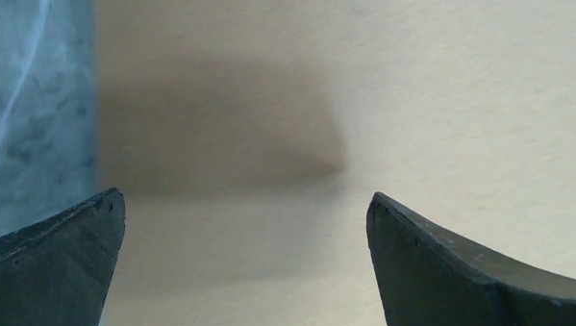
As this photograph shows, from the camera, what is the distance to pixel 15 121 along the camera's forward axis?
0.128m

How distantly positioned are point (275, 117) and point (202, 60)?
0.035m

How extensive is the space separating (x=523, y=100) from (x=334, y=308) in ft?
0.400

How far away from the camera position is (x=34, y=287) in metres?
0.087

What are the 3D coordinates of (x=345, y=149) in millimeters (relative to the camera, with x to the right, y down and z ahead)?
(23, -6, 167)

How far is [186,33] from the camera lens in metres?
0.140

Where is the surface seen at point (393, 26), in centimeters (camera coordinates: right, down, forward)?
(3.8, -5.0, 15.3)

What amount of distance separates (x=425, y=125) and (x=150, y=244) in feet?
0.401

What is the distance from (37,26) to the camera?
0.122 metres

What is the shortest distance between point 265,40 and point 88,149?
7.6 cm

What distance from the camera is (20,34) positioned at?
11.9 centimetres

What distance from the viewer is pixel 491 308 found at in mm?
71

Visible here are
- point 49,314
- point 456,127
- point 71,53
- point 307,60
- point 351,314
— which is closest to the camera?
point 49,314

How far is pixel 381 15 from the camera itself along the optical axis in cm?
15.0

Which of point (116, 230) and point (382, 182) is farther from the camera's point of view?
point (382, 182)

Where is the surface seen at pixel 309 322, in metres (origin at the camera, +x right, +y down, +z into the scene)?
(0.010, 0.076, 0.201)

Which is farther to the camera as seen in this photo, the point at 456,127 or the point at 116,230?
the point at 456,127

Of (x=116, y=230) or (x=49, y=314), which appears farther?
(x=116, y=230)

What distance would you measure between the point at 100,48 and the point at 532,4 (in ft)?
0.520

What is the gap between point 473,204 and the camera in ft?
0.612

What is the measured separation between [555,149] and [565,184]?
1.9cm

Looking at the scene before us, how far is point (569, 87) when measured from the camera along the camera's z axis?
17.3 cm

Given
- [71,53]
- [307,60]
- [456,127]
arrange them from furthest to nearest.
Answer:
[456,127], [307,60], [71,53]
